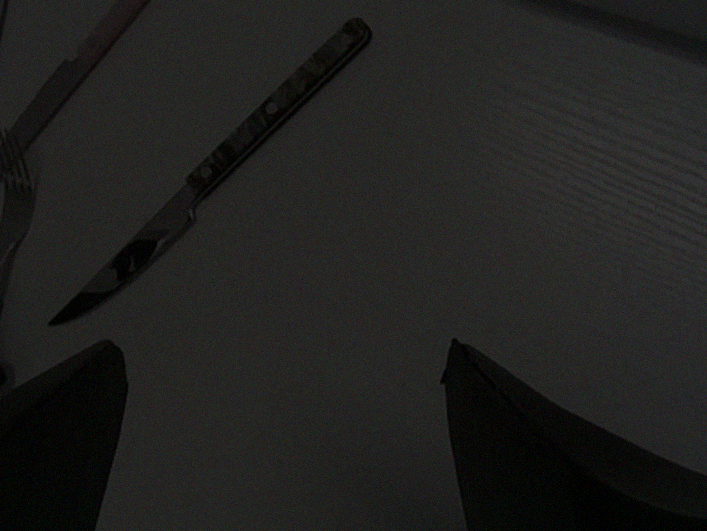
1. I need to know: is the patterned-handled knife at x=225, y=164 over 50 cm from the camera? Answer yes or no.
no
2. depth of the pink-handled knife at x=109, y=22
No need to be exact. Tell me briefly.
Seen from the camera, the pink-handled knife at x=109, y=22 lies at a depth of 38 cm.
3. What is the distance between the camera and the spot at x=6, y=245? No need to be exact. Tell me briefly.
The estimated depth of the spot at x=6, y=245 from the camera is 40 cm.
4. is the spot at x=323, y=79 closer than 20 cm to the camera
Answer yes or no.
no
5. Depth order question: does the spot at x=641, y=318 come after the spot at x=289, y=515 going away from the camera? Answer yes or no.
no
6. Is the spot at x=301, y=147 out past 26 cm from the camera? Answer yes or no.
yes
